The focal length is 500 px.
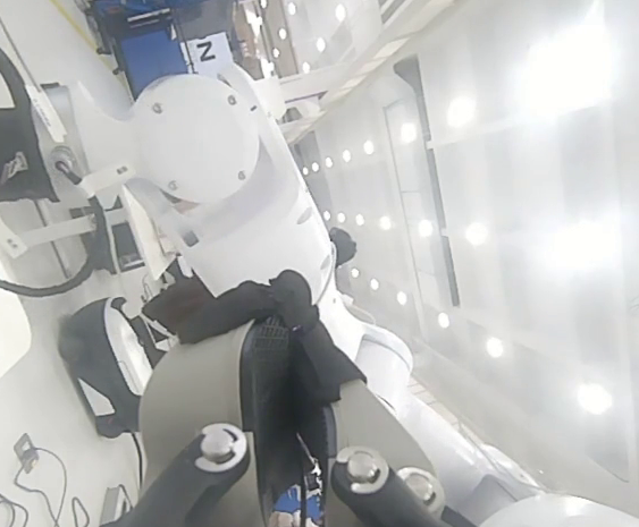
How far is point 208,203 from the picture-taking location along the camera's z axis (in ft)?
1.119

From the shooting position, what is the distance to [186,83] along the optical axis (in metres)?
0.322

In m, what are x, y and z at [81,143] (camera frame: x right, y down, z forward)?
(-0.145, -0.069, 0.316)

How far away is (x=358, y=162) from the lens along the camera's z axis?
7.282 m

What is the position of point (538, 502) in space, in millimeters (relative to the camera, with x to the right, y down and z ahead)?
(219, 244, 484)

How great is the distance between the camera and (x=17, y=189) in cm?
31.6

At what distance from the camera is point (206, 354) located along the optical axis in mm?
120

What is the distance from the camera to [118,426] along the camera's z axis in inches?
94.40

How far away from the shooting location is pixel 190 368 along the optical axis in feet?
0.386

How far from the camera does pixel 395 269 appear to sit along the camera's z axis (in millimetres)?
7183

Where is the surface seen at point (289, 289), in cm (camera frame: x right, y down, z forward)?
(-0.8, 0.8, 13.4)

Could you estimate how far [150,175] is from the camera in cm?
32.5
